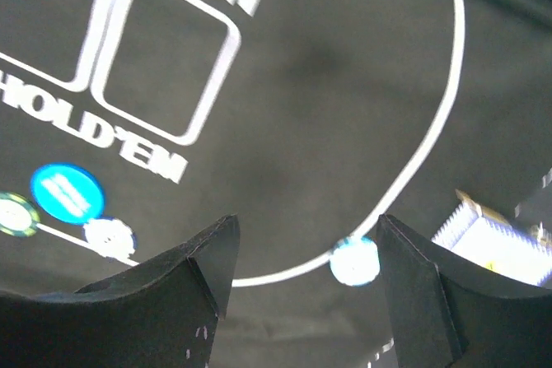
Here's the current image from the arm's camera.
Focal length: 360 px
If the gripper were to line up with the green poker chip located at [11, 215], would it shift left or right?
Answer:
left
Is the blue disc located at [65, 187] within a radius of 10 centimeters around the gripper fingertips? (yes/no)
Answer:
No.
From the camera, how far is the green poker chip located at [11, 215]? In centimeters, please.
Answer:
28.3
